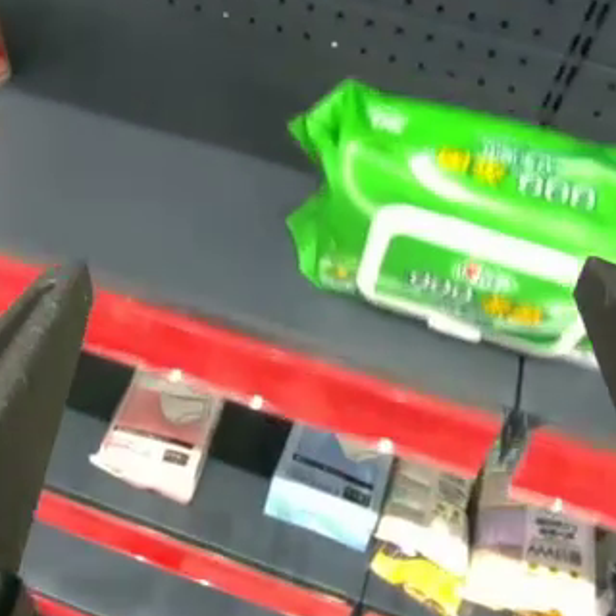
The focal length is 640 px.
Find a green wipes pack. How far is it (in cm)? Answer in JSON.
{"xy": [453, 224], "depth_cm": 28.7}
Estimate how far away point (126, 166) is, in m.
0.424
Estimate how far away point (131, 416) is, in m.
0.729
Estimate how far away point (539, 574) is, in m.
0.625
